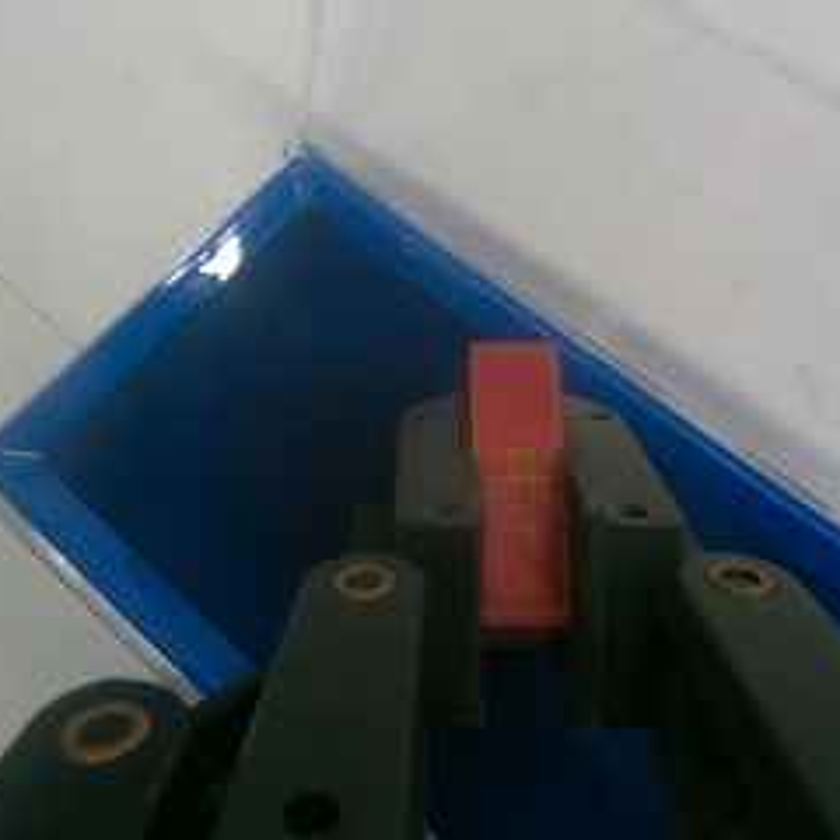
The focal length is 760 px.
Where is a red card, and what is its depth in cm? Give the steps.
Position in the image: (512, 369)
Edges: (511, 343), (526, 643)
Apparent size = √((526 − 511)² + (643 − 343)²) = 300 px
Actual size ≈ 3.6 cm
Distance from the camera = focal length × actual size / apparent size = 760 × 3.6 / 300 = 9.1 cm
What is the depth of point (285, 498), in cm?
12.4
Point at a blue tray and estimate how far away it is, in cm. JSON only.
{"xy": [183, 470], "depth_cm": 12.6}
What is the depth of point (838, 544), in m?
0.12
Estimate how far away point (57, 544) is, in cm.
12.1
